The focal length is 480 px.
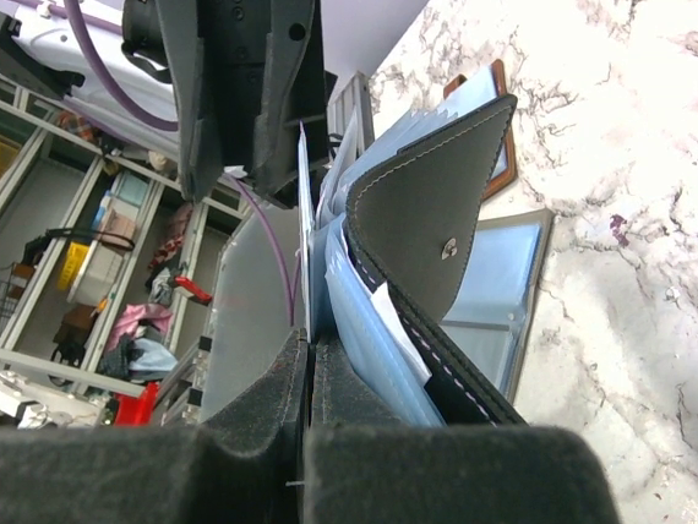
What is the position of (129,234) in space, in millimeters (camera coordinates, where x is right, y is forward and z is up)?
(-1151, 2484, 144)

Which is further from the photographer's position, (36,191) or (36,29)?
(36,191)

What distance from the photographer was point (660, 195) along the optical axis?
0.925 ft

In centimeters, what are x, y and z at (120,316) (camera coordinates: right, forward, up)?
(-110.5, 228.1, -26.4)

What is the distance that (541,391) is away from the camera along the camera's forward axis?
0.971ft

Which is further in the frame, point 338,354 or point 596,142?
point 596,142

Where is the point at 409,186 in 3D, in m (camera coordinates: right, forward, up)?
(0.016, 0.131, 0.020)

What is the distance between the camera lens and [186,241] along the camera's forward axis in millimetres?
2860

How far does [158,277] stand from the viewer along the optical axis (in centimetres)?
261.8

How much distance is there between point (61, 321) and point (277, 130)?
2491 millimetres

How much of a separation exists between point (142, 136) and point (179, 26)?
641 millimetres

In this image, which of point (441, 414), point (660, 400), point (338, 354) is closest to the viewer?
point (441, 414)

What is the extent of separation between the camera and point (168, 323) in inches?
92.02

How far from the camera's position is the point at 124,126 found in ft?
2.530

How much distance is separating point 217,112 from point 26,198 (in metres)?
2.735

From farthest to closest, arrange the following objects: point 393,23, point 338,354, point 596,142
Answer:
point 393,23 > point 596,142 > point 338,354

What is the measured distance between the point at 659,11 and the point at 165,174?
2847mm

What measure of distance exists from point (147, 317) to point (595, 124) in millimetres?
2282

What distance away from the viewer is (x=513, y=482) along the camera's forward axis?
0.031 m

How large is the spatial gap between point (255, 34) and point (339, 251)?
17.8 cm

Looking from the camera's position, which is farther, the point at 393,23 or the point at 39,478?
the point at 393,23

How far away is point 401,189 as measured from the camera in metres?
0.129

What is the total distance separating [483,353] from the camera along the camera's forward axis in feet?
1.096
